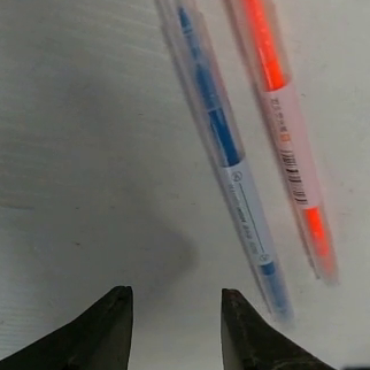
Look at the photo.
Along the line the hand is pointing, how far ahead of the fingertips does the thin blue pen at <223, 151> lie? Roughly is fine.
Around 30mm
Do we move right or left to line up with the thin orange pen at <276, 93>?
Right
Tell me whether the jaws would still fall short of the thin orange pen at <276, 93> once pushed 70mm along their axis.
No
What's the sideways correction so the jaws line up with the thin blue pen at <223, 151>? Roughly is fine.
15mm to the right
